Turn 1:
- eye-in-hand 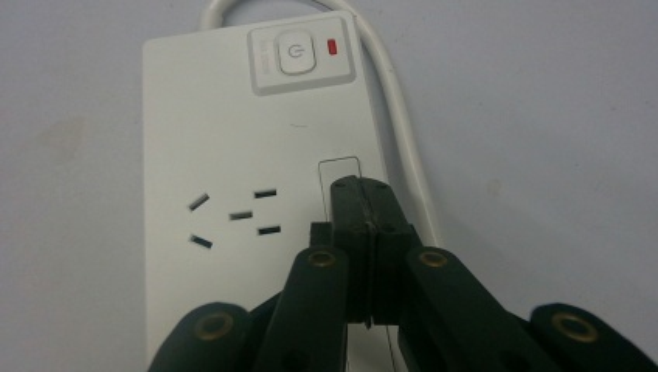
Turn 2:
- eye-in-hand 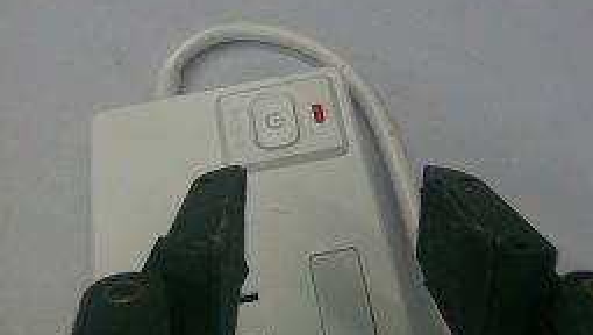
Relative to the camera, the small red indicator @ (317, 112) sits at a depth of 6.2 inches.
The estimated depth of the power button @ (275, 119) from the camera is 6.2 inches.
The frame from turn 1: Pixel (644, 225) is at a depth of 5.2 inches.
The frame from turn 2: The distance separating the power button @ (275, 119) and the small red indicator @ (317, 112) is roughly 0.5 inches.
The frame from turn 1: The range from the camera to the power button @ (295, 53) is 4.9 inches.
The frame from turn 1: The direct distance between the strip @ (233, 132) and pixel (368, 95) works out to 2.0 inches.
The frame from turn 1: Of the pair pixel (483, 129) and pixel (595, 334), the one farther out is pixel (483, 129).
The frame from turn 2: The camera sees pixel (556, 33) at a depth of 7.8 inches.
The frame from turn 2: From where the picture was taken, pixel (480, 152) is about 7.0 inches away.
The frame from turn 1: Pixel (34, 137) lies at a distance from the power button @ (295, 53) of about 5.0 inches.
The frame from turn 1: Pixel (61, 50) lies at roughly 6.4 inches from the camera.
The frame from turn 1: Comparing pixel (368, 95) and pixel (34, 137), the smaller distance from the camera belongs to pixel (368, 95).
